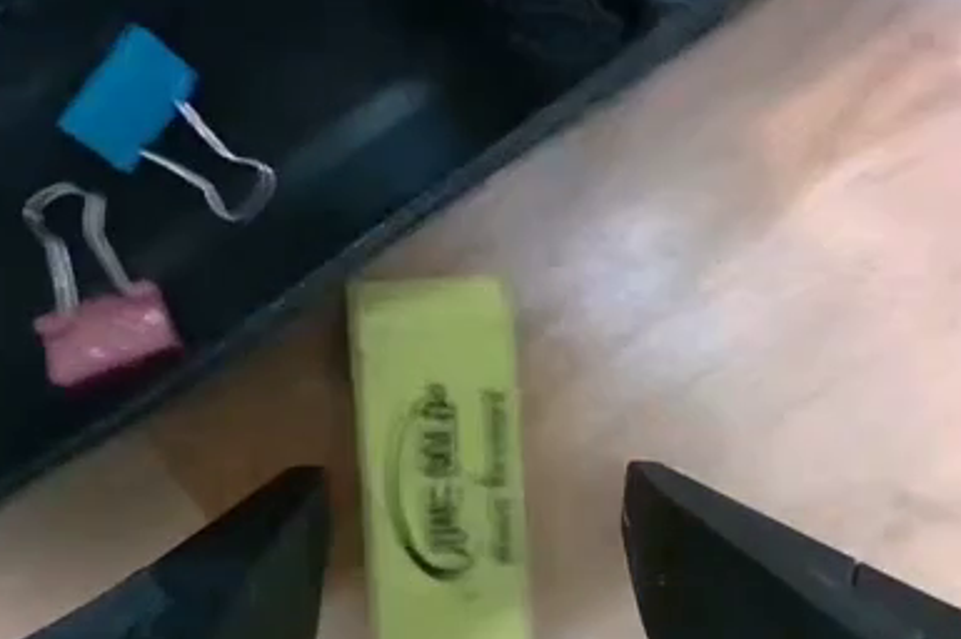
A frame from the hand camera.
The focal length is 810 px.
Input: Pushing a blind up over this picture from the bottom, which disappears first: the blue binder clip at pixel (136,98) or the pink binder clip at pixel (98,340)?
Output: the pink binder clip
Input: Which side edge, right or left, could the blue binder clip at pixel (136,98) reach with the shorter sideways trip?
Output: left
